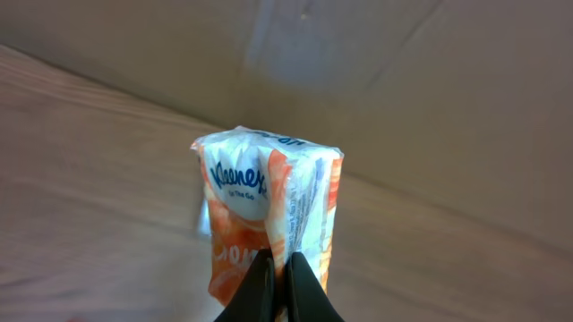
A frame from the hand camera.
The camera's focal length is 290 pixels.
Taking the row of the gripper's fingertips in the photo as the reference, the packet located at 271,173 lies above it.
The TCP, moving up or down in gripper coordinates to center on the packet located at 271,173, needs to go 3 centimetres up.
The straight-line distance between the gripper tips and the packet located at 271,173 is 3 centimetres.
